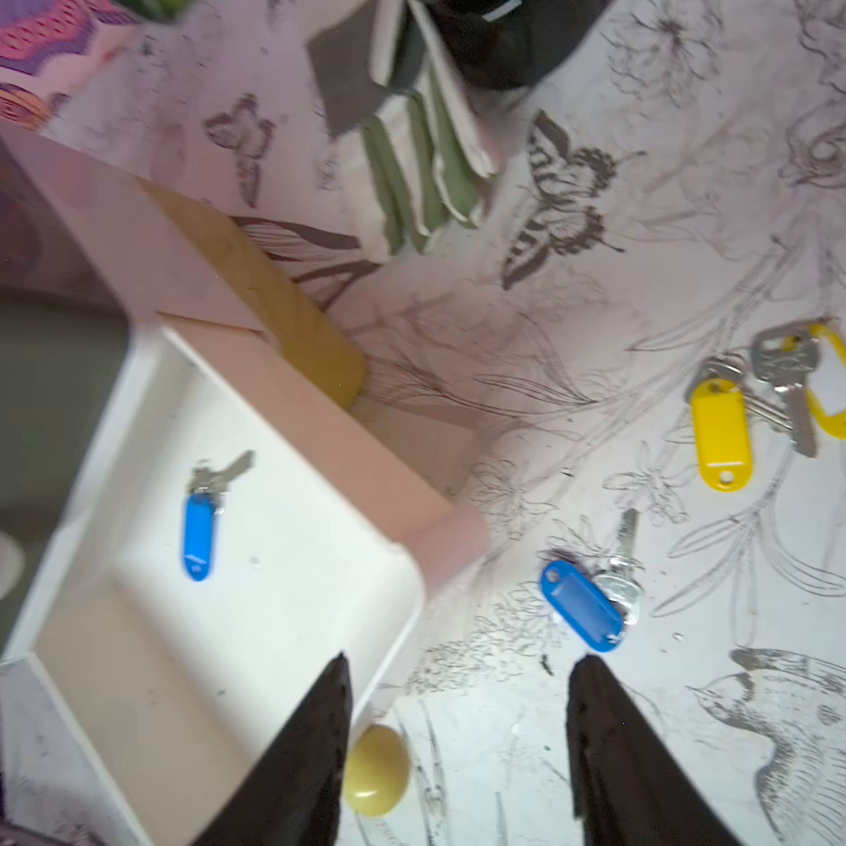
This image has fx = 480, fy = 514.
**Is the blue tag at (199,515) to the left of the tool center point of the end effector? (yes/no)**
Yes.

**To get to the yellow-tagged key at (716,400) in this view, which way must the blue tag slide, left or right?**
right

